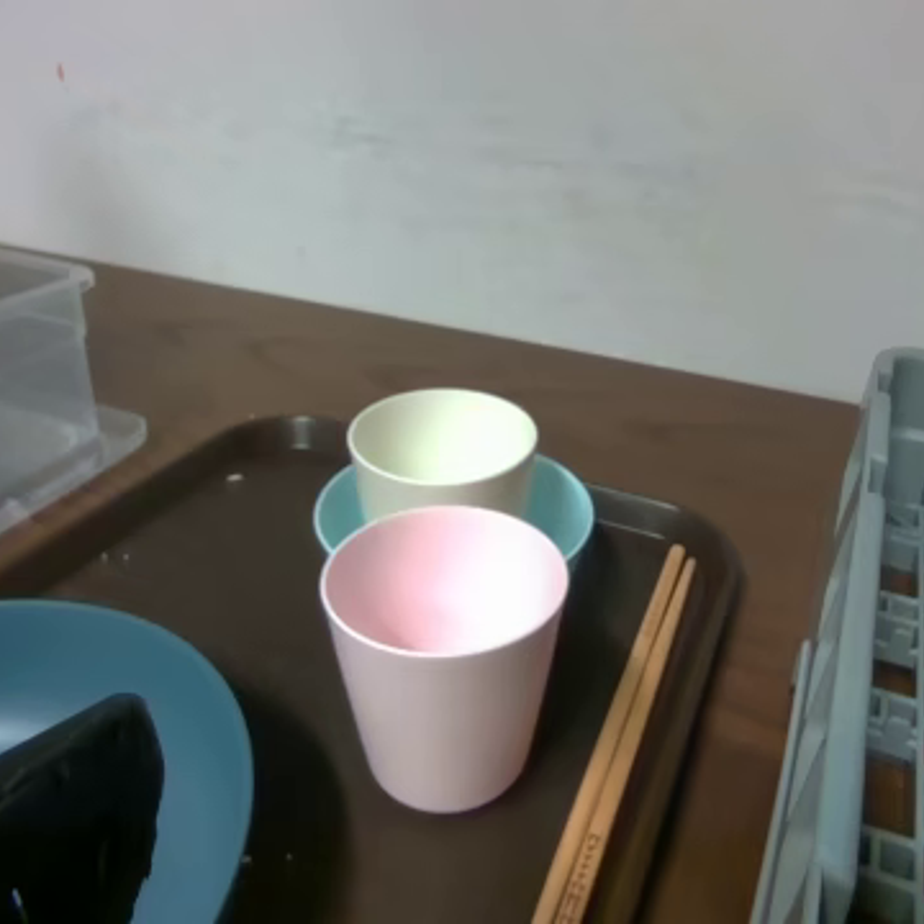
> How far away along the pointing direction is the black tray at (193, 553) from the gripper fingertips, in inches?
about 10.7 inches
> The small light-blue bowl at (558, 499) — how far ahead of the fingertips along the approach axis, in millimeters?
about 265 millimeters
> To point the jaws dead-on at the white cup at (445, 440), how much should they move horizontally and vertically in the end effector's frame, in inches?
1.9 inches left, 2.8 inches down
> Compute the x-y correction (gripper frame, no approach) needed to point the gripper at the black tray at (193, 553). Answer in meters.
0.176 meters left, 0.137 meters down
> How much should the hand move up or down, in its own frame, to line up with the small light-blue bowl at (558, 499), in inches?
4.1 inches down
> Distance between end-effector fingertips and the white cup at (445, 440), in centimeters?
about 27.1 centimeters
